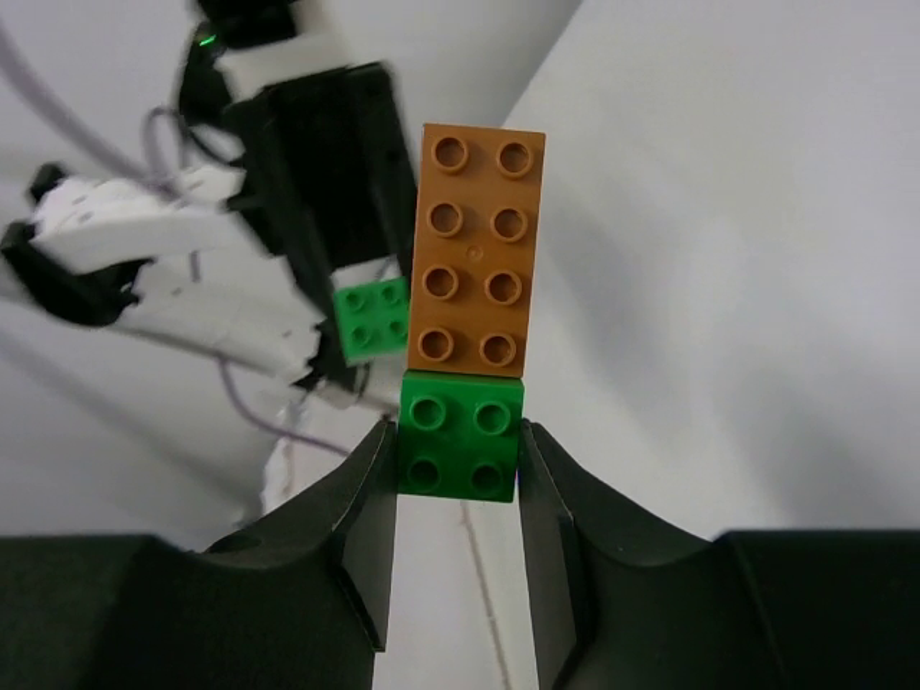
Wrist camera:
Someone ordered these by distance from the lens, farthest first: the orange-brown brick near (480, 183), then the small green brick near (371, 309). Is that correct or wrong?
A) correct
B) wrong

B

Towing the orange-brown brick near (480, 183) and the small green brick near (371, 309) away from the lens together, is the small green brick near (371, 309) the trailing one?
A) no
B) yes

A

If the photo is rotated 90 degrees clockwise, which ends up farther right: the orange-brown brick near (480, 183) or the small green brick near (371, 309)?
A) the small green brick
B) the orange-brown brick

B

